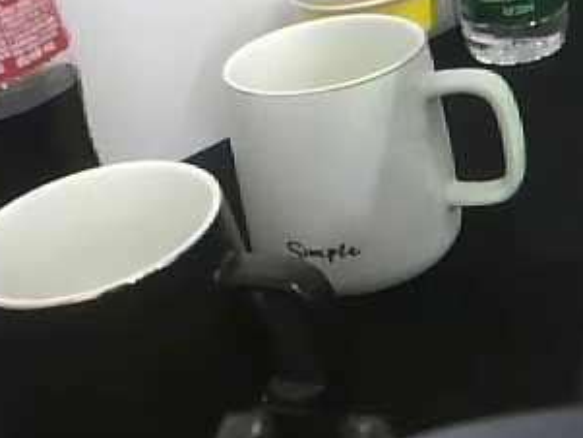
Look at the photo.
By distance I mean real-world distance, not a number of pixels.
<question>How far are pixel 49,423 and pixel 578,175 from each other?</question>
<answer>24.5cm</answer>
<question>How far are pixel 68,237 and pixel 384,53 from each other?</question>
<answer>15.3cm</answer>
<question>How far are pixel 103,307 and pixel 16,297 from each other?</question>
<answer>4.1cm</answer>
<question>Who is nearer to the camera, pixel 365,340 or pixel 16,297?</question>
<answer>pixel 16,297</answer>
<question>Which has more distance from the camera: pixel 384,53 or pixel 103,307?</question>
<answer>pixel 384,53</answer>
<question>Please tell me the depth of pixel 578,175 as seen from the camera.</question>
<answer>40.5cm</answer>
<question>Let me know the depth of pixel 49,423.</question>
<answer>27.1cm</answer>
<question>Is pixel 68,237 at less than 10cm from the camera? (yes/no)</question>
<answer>no</answer>
